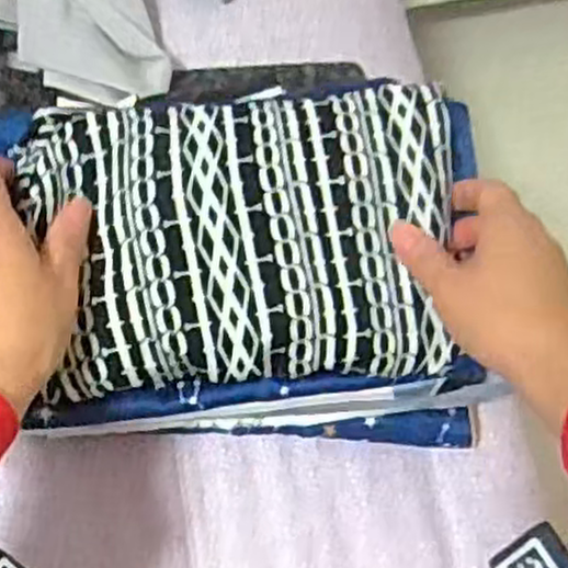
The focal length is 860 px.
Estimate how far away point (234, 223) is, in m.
0.425
